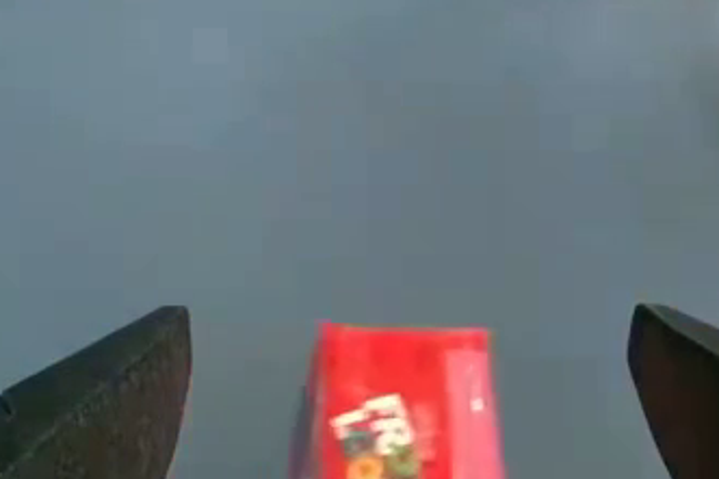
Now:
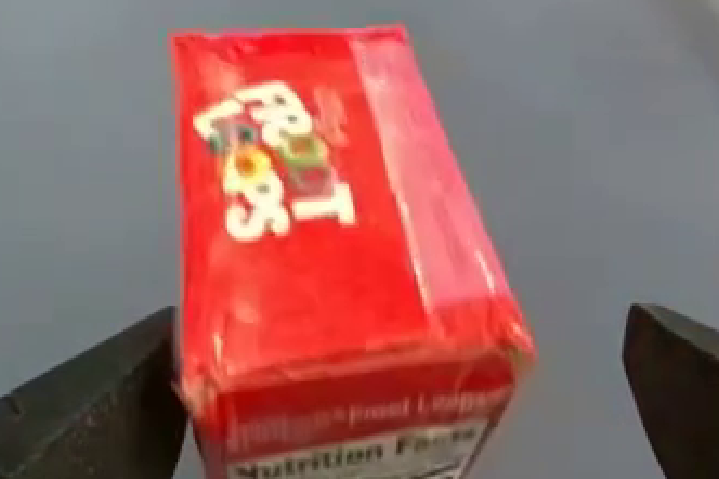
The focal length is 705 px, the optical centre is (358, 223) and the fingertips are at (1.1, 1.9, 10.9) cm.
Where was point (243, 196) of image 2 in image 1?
out of view
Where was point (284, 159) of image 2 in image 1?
[391, 467]
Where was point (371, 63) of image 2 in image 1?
[455, 376]
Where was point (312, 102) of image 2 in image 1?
[413, 416]
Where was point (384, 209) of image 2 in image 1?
out of view
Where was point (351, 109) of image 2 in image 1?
[438, 423]
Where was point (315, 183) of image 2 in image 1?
out of view
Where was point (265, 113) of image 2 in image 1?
[382, 424]
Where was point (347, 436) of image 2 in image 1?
out of view
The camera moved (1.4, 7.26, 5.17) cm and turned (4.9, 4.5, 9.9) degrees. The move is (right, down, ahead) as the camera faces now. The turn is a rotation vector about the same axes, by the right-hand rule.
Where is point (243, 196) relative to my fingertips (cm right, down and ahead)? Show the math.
Match in image 1: out of view, so can't triangulate
Depth ≈ 9.5 cm
Right of the camera = (x − centre x) × depth / focal length = (243 − 358) × 9.5 / 705 = -1.5 cm
Down from the camera = (y − centre y) × depth / focal length = (196 − 223) × 9.5 / 705 = -0.4 cm
Offset = (right, down, depth) − fingertips = (-1.5, -0.4, 9.5) − (1.1, 1.9, 10.9) = (-2.6, -2.3, -1.4) cm
Between the fingers? no
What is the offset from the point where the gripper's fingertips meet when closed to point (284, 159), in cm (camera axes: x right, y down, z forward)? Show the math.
Match in image 1: (391, 467)
Lens distortion: small
Without the rotation = (391, 467) rotated by (-4.9, -4.5, -9.9) degrees = (384, 531)
Parallax in y = 531 − 159 = 372 px
Pixels from centre = 531 − 223 = 308 px
Depth = (focal length × move down − pixels from centre × move ahead) / parallax = (705 × 7.26 − 308 × 5.17) / 372 = (5118.3 − 1592.36) / 372 = 3525.94 / 372 = 9.5 cm
Right of the camera = (x − centre x) × depth / focal length = (284 − 358) × 9.5 / 705 = -1.0 cm
Down from the camera = (y − centre y) × depth / focal length = (159 − 223) × 9.5 / 705 = -0.9 cm
Offset = (right, down, depth) − fingertips = (-1.0, -0.9, 9.5) − (1.1, 1.9, 10.9) = (-2.1, -2.8, -1.4) cm
Between the fingers? no
